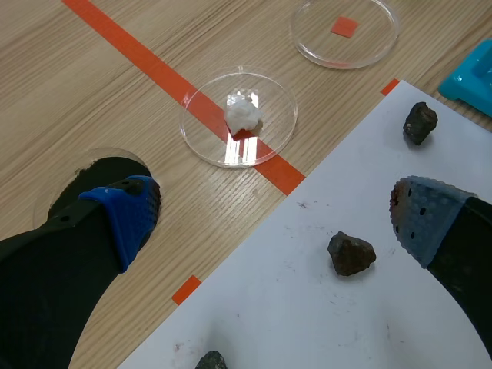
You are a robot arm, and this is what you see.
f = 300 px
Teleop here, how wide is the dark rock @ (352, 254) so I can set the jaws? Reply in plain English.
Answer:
It measures about 0.9 inches.
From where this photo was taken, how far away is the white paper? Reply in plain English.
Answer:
About 7.2 inches.
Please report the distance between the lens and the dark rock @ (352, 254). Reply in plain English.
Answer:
Its depth is about 6.8 inches.
